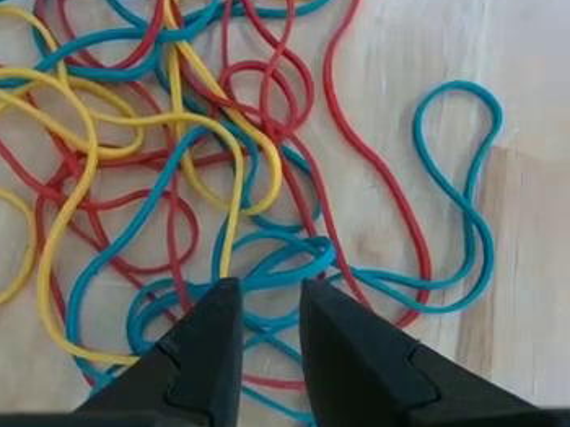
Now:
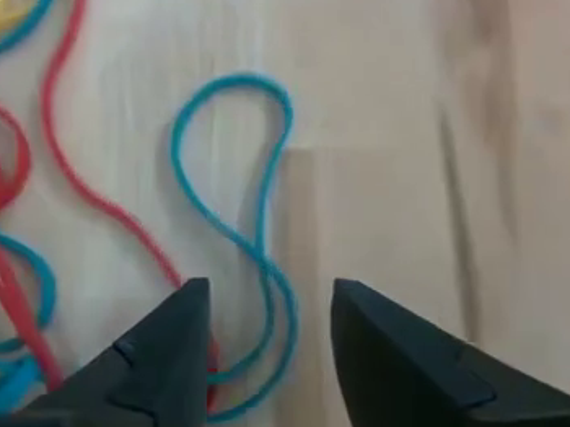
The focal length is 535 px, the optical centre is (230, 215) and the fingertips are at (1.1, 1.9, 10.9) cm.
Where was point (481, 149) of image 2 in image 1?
out of view
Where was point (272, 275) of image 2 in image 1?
[475, 223]
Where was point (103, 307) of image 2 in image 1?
[355, 223]
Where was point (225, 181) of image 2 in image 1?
[447, 155]
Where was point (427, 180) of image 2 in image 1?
out of view
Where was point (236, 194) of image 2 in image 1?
[453, 166]
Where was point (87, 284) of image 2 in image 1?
[344, 204]
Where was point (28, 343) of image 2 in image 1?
[305, 230]
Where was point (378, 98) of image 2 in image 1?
[557, 125]
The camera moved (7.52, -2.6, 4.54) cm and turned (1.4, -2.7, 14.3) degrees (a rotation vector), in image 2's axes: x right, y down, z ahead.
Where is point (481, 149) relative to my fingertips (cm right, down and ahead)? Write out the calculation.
In image 1: out of view, so can't triangulate
Depth ≈ 13.3 cm
Right of the camera = (x − centre x) × depth / focal length = (481 − 230) × 13.3 / 535 = 6.2 cm
Down from the camera = (y − centre y) × depth / focal length = (149 − 215) × 13.3 / 535 = -1.6 cm
From the fingertips = (right, down, depth) − fingertips = (6.2, -1.6, 13.3) − (1.1, 1.9, 10.9) = (5.1, -3.5, 2.4) cm
If I closed now, would that point be between the fingertips? no
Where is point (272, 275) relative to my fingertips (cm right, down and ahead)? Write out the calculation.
In image 1: (475, 223)
Lens distortion: small
With the camera's turn undone = (475, 223) rotated by (-1.4, 2.7, -14.3) degrees = (502, 171)
Shift in x = 502 − 272 = 230 px
Pixels from centre = 502 − 230 = 272 px
Depth = (focal length × move right − pixels from centre × move ahead) / shift = (535 × 7.52 − 272 × 4.54) / 230 = (4023.2 − 1234.88) / 230 = 2788.32 / 230 = 12.1 cm
Right of the camera = (x − centre x) × depth / focal length = (272 − 230) × 12.1 / 535 = 0.9 cm
Down from the camera = (y − centre y) × depth / focal length = (275 − 215) × 12.1 / 535 = 1.4 cm
From the fingertips = (right, down, depth) − fingertips = (0.9, 1.4, 12.1) − (1.1, 1.9, 10.9) = (-0.2, -0.5, 1.2) cm
If I closed now, would that point be between the fingertips? maybe
